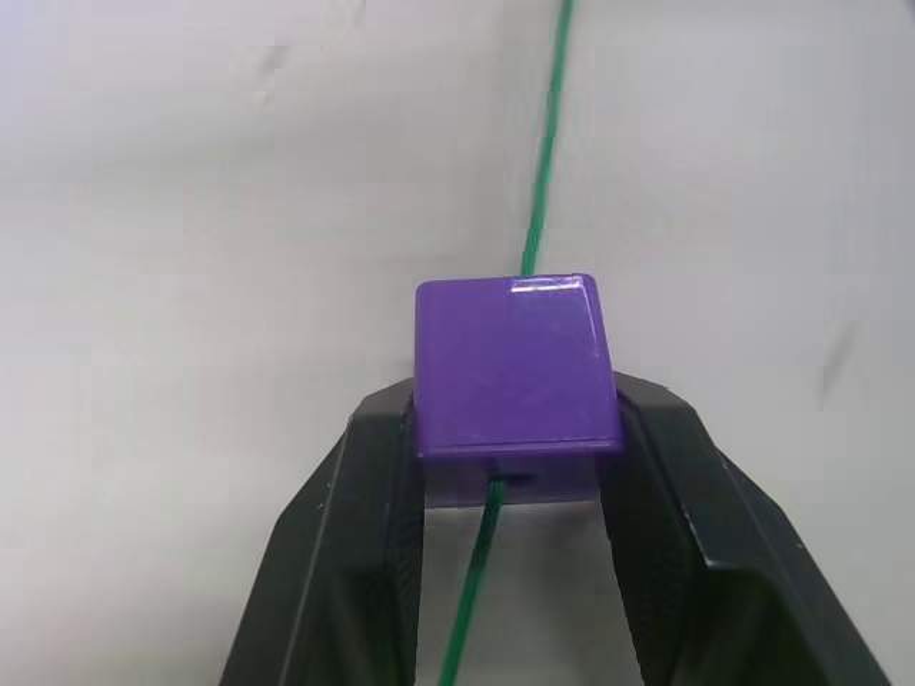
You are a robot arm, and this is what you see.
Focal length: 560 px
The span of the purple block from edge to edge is 3 centimetres.
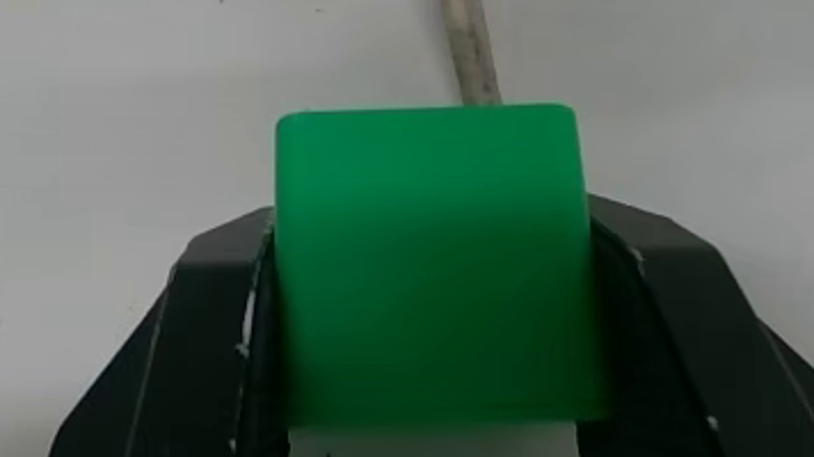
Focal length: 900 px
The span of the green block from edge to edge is 3 centimetres.
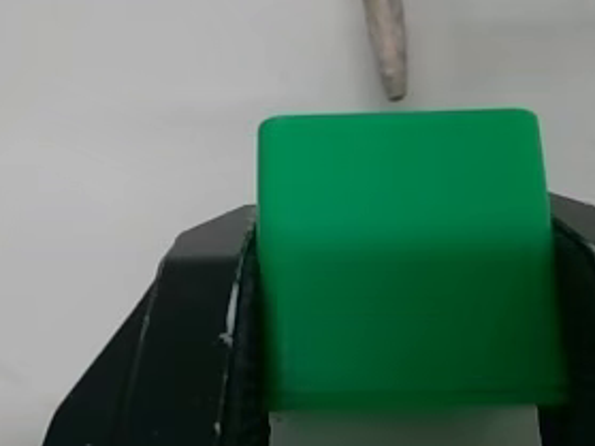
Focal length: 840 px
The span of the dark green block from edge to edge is 3 centimetres.
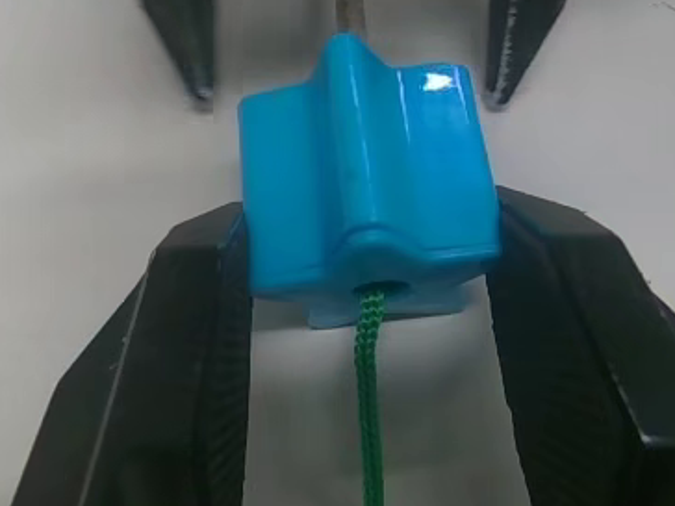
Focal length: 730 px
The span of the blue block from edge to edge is 3 centimetres.
